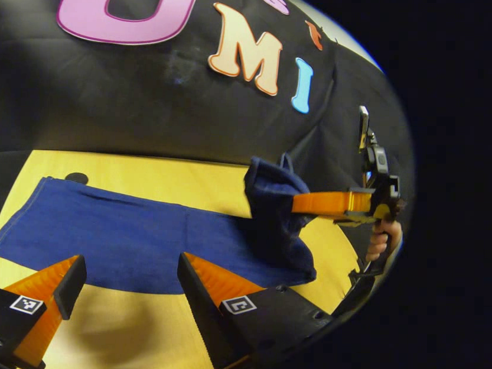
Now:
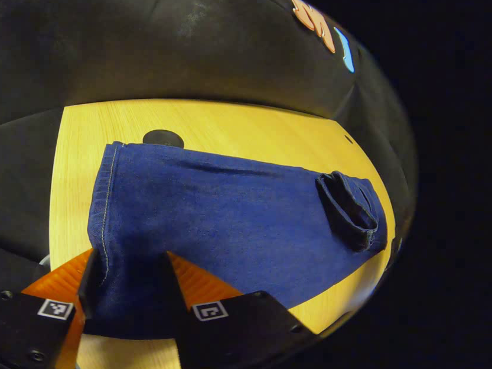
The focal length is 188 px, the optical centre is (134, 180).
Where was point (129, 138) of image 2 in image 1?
[59, 175]
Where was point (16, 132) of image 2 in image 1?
[3, 160]
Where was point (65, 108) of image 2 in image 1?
[33, 151]
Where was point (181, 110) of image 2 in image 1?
[102, 161]
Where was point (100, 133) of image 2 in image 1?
[45, 170]
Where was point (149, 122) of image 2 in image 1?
[76, 167]
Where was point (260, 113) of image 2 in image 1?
[169, 165]
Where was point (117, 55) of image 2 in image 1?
[66, 122]
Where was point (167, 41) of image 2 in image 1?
[95, 115]
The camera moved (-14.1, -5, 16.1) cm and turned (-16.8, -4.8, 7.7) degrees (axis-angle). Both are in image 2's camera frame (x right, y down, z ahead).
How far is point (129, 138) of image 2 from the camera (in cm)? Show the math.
Same point in image 1: (59, 175)
Lens distortion: too large to triangulate
Depth: about 25.0 cm
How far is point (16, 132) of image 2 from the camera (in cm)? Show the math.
Same point in image 1: (3, 160)
Lens distortion: too large to triangulate
Depth: about 29.8 cm
